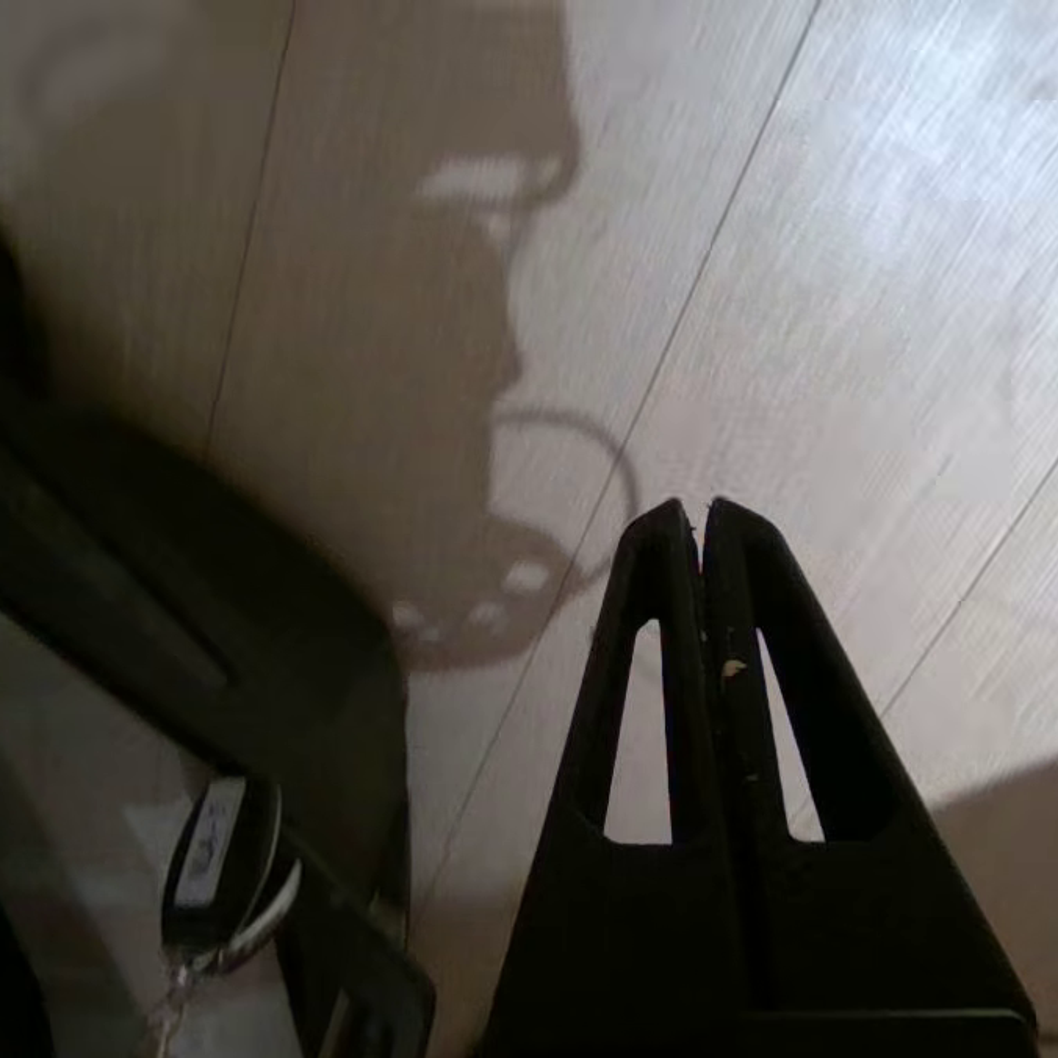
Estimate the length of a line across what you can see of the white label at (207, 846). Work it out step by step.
True size ≈ 3.9 cm
Edges: (190, 906), (227, 778)
Size in the image = √((227 − 190)² + (906 − 778)²) = 133 px
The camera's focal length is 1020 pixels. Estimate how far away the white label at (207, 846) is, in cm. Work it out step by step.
Depth = focal length × true size / size in the image = 1020 × 3.9 / 133 = 29.9 cm
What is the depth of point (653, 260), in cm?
47.9
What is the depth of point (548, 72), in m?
0.438
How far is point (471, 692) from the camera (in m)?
0.622
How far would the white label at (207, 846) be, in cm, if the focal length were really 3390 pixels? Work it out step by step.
Depth = focal length × true size / size in the image = 3390 × 3.9 / 133 = 99.4 cm
